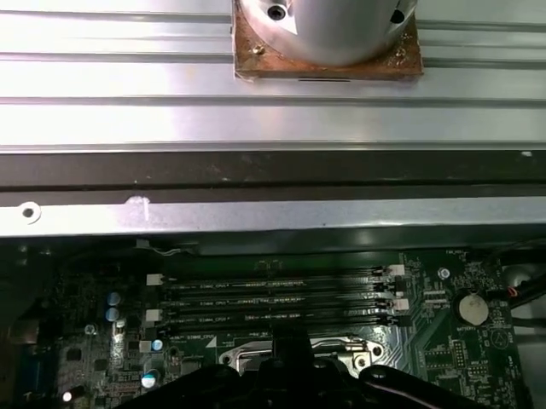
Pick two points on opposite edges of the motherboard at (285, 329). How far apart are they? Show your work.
Real size ≈ 29.2 cm
Edge pixels: (40, 329), (513, 329)
Apparent size = 513 − 40 = 473 px
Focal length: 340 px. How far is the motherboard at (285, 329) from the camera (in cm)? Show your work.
Depth = focal length × real size / apparent size = 340 × 29.2 / 473 = 21.0 cm
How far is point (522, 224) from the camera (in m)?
0.082
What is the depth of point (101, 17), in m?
0.280
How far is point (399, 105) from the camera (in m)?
0.282
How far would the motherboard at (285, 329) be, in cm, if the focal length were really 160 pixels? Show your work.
Depth = focal length × real size / apparent size = 160 × 29.2 / 473 = 9.9 cm
